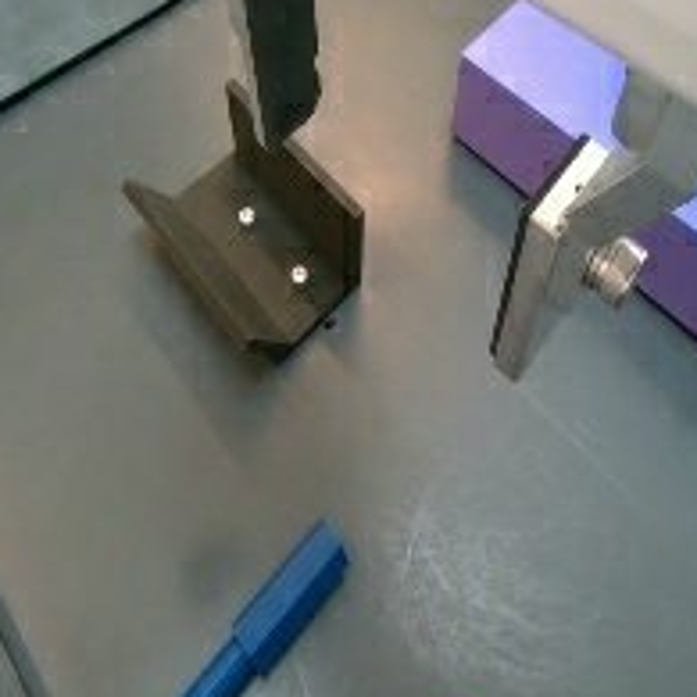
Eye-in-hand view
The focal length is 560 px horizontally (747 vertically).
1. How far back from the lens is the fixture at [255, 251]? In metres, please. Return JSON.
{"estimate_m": 0.351}
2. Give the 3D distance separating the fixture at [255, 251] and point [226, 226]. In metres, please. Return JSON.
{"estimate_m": 0.025}
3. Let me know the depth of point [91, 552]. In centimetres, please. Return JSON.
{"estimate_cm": 28.2}
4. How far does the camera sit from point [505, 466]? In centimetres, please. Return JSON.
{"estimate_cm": 30.0}
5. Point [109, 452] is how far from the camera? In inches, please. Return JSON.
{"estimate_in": 12.0}
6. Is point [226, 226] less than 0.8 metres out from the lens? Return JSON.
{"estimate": true}
